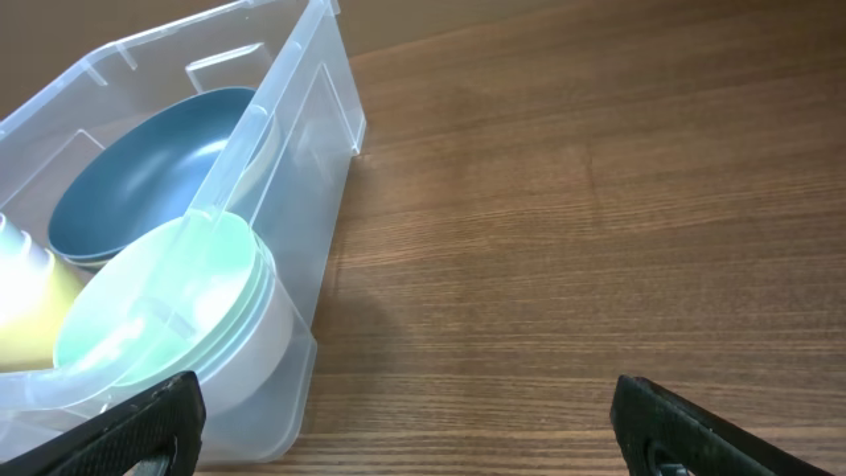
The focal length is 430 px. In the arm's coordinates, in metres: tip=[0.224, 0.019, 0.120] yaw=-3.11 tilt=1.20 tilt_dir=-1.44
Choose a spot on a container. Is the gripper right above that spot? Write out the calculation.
Container: pixel (262, 45)
Going straight down, the gripper lands: below the image
Gap right in the image ≈ -0.172 m
Gap up in the image ≈ 0.384 m
Image right, in the arm's axes = (cos(yaw), sin(yaw)) = (cos(-3.11), sin(-3.11)) = (-1.000, -0.032)
Image up, in the arm's axes = (-sin(yaw), cos(yaw)) = (0.032, -1.000)
Move = gap right * image right + gap up * image up = -0.172 * (-1.000, -0.032) + 0.384 * (0.032, -1.000) = (0.184, -0.378) m
Target = tip + move = (0.224, 0.019) + (0.184, -0.378) = (0.408, -0.359) m
Length of the move = sqrt(0.184^2 + (-0.378)^2) = 0.420 m
Lined up (within 0.02 m)? 0.420 >= 0.02, so no
